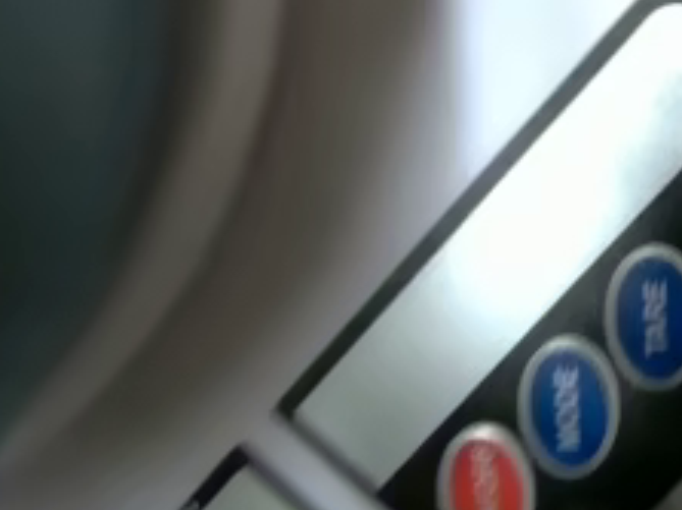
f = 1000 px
Hey, which is nearer the camera, the spot at (181, 352) or the spot at (564, 4)? Format: JSON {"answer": "spot at (564, 4)"}
What's the distance to the spot at (328, 468) from the camera position in centimetres? Format: JSON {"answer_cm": 12.1}
what is distance of the spot at (457, 386) to the camera
Give it in centimetres. Format: JSON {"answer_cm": 11.3}
What distance separates the spot at (457, 4) from the camera in centimetres? Format: JSON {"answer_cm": 10.8}
Could you tell me how far apart the spot at (181, 352) and the spot at (328, 383) really are in centimetres? Format: JSON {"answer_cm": 1.8}
What is the direct line distance between the spot at (457, 4) and the spot at (328, 468) in centimetres? Format: JSON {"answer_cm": 5.5}
